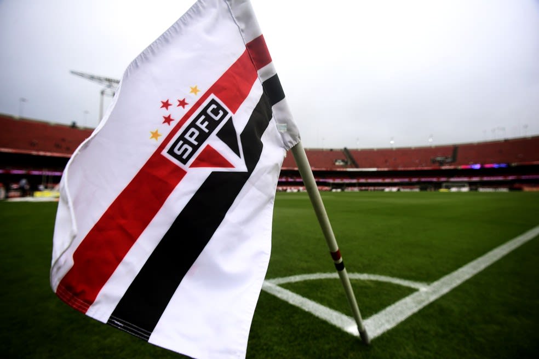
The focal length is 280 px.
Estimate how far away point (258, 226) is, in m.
1.157
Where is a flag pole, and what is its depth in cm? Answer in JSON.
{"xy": [327, 232], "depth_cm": 145.1}
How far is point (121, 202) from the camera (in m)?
1.105
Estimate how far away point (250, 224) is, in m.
1.151
